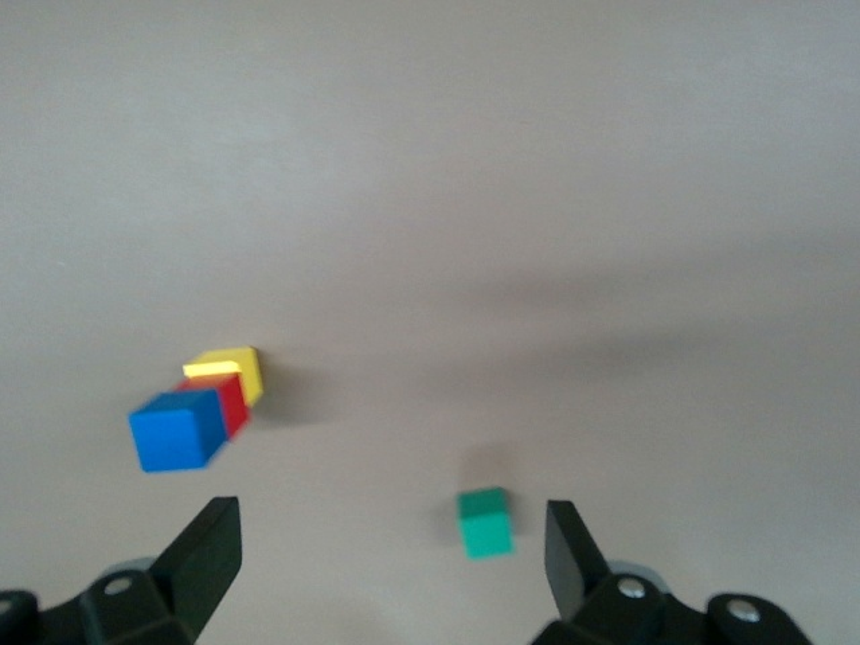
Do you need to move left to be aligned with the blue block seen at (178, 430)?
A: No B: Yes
B
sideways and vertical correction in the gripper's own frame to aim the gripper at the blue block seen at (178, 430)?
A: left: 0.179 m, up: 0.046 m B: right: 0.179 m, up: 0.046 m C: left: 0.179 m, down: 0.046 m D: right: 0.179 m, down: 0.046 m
C
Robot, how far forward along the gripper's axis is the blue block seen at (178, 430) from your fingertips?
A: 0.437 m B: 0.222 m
B
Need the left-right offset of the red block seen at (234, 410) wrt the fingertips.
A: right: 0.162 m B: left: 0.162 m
B
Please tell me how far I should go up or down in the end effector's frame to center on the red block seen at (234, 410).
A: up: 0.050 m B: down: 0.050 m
B
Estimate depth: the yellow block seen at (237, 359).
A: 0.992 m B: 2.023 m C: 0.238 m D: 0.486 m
D
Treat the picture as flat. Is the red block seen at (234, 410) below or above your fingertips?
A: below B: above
B
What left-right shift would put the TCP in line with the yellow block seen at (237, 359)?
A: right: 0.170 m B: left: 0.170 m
B
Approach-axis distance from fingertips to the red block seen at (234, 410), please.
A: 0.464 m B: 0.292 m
B
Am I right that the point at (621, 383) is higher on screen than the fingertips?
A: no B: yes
B
